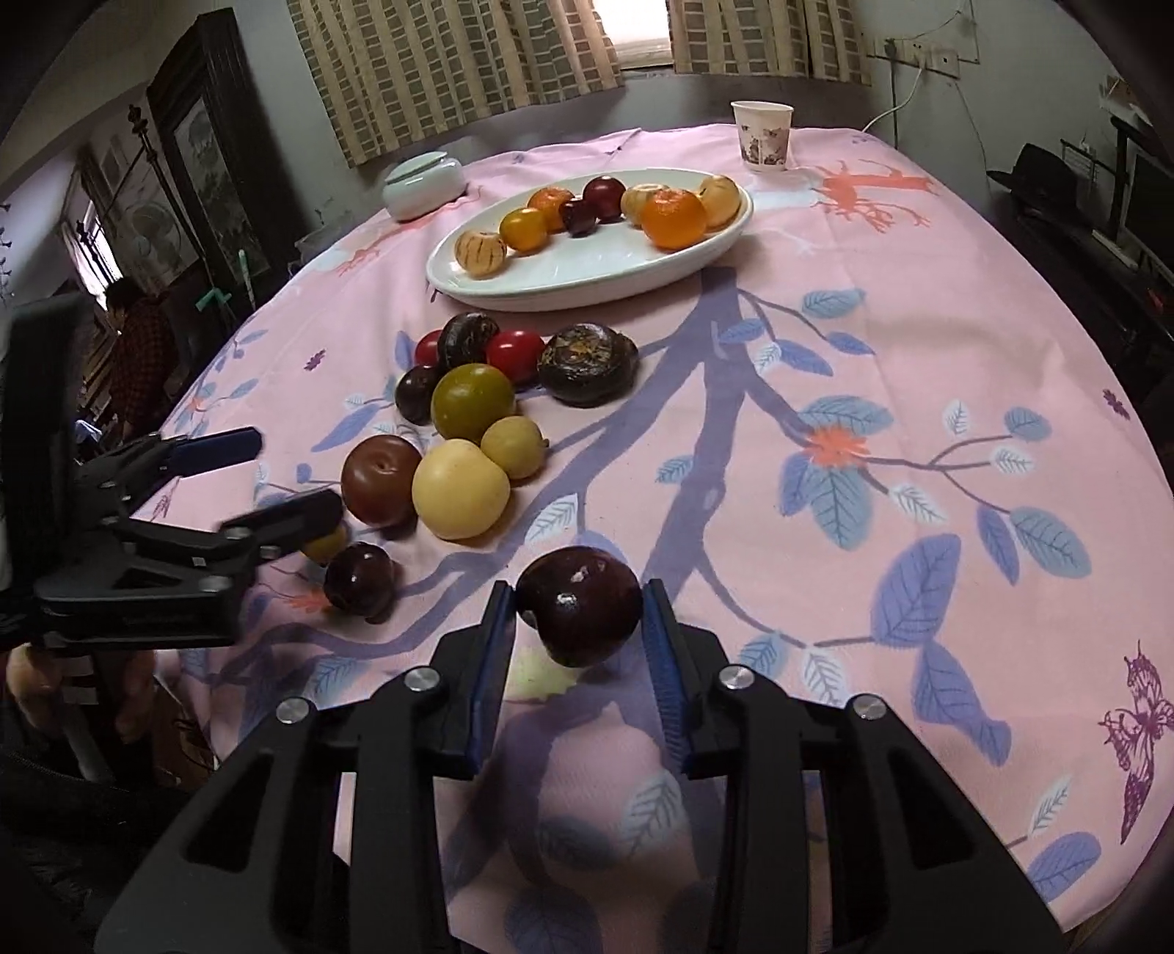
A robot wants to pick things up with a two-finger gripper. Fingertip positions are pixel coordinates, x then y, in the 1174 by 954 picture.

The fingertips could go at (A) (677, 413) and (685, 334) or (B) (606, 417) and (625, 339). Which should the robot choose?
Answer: B

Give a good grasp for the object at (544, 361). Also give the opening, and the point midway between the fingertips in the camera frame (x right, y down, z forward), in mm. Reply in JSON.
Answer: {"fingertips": [[526, 401], [660, 352]], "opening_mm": 70, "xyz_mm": [6, -51, 217]}

